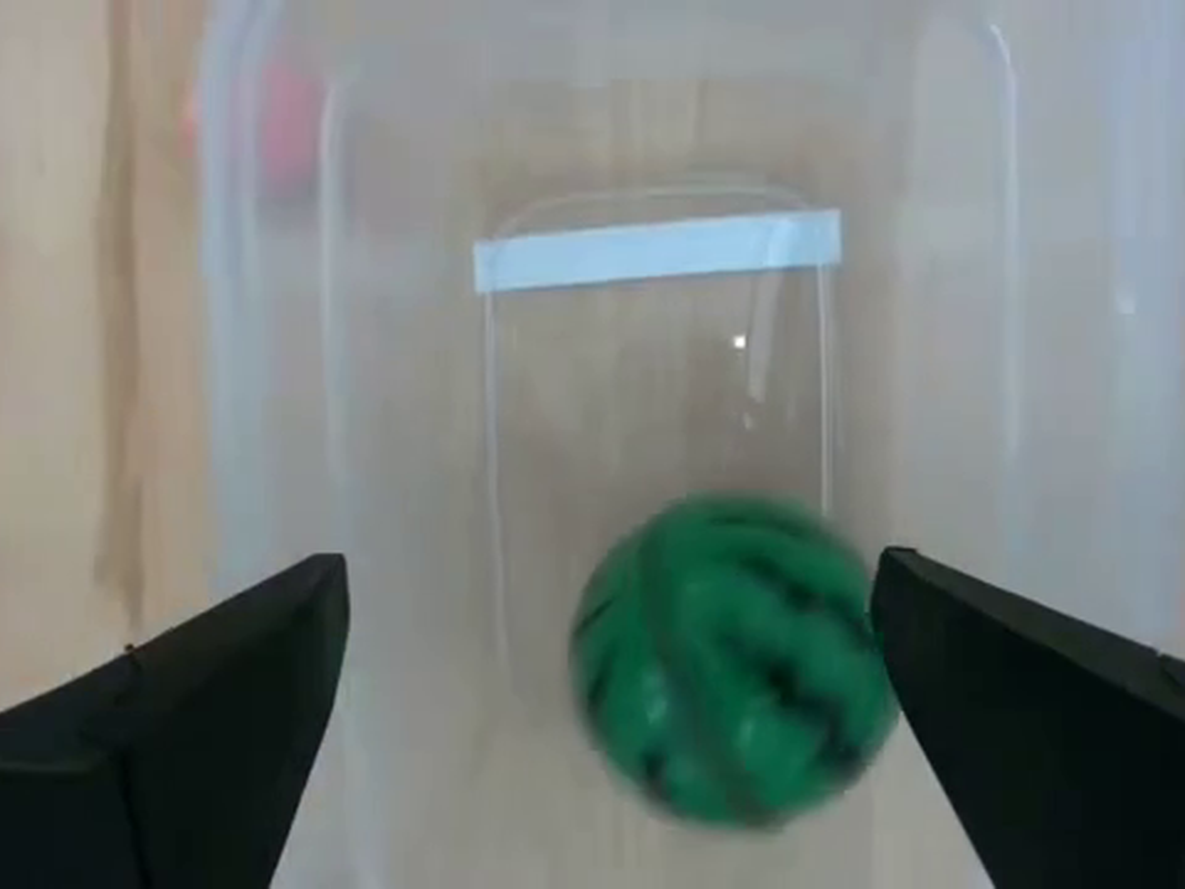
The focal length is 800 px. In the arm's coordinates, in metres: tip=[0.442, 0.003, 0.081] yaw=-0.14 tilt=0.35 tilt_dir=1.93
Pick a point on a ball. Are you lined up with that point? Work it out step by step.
Ball: at (731, 655)
Going straight down, the gripper lands at: (635, 510)
Offset right in the image: about 0.019 m
Offset up in the image: about -0.019 m
Image right, in the arm's axes = (cos(yaw), sin(yaw)) = (cos(-0.14), sin(-0.14)) = (0.990, -0.140)
Image up, in the arm's axes = (-sin(yaw), cos(yaw)) = (0.140, 0.990)
Move = offset right * image right + offset up * image up = 0.019 * (0.990, -0.140) + (-0.019) * (0.140, 0.990) = (0.016, -0.021) m
New position = tip + move = (0.442, 0.003) + (0.016, -0.021) = (0.458, -0.018) m
Distance to move = sqrt(0.016^2 + (-0.021)^2) = 0.026 m
Lined up (within 0.02 m)? 0.026 >= 0.02, so no
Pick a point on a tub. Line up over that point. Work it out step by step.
Tub: at (356, 295)
Going straight down, the gripper lands at: (635, 510)
Offset right in the image: about -0.068 m
Offset up in the image: about 0.051 m
Image right, in the arm's axes = (cos(yaw), sin(yaw)) = (cos(-0.14), sin(-0.14)) = (0.990, -0.140)
Image up, in the arm's axes = (-sin(yaw), cos(yaw)) = (0.140, 0.990)
Move = offset right * image right + offset up * image up = -0.068 * (0.990, -0.140) + 0.051 * (0.140, 0.990) = (-0.060, 0.060) m
New position = tip + move = (0.442, 0.003) + (-0.060, 0.060) = (0.382, 0.063) m
Distance to move = sqrt((-0.060)^2 + 0.060^2) = 0.085 m
Lined up before the move (within 0.02 m)? 0.085 >= 0.02, so no
